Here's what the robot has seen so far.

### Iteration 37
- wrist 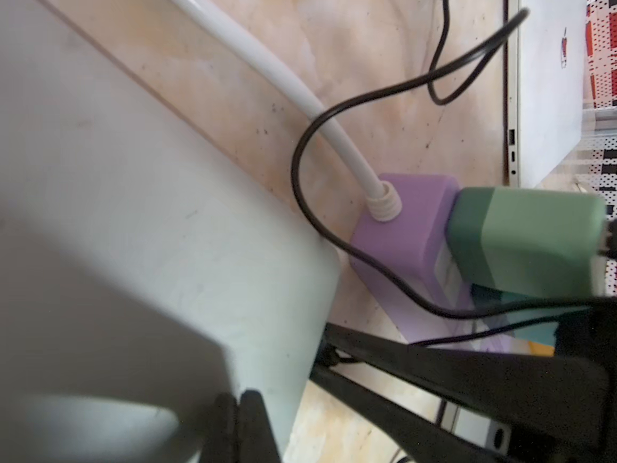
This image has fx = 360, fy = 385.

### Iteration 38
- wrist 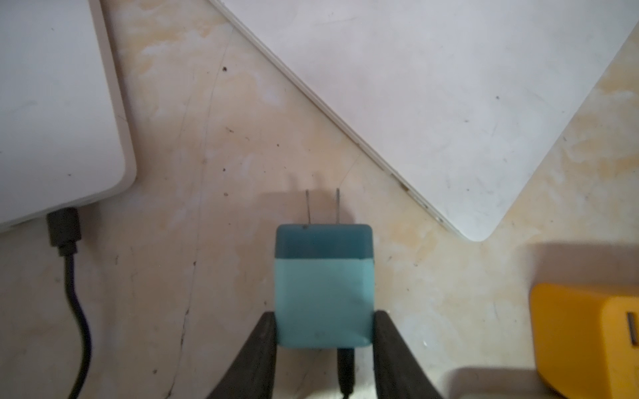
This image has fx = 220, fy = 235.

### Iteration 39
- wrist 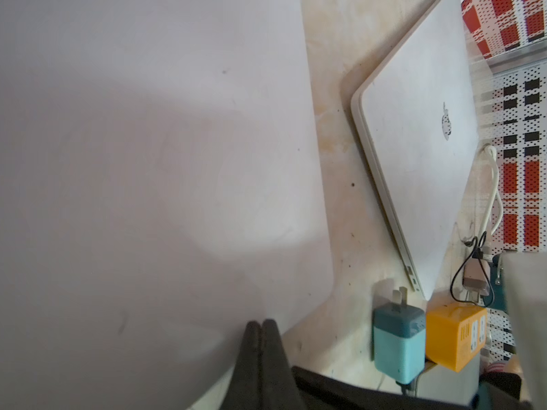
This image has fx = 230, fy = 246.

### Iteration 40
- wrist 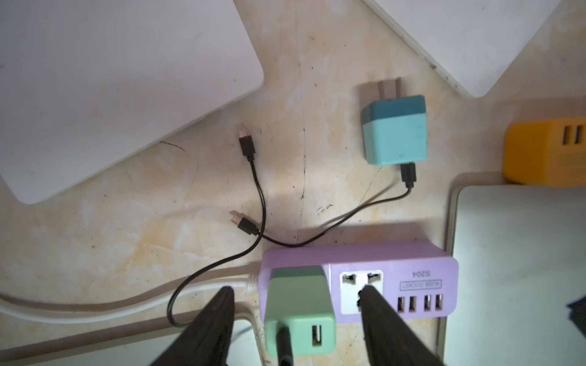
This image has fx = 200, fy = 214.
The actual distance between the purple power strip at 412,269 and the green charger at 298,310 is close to 100 mm.
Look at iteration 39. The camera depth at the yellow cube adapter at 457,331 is 257 mm.
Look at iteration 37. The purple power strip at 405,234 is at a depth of 158 mm.
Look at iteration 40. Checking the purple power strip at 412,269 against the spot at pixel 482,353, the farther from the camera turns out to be the spot at pixel 482,353.
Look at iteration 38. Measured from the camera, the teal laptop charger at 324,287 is 88 mm away.
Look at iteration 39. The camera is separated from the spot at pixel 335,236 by 161 mm.
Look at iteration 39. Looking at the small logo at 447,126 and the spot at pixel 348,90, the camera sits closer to the spot at pixel 348,90.
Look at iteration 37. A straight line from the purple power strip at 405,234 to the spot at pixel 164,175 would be 107 mm long.
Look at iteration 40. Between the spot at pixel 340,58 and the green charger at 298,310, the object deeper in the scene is the spot at pixel 340,58.
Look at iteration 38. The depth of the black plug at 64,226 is 100 mm.
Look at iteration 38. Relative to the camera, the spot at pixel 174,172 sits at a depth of 117 mm.
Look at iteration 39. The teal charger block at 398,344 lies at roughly 181 mm from the camera.
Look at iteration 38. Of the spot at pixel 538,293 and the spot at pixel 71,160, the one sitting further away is the spot at pixel 538,293.
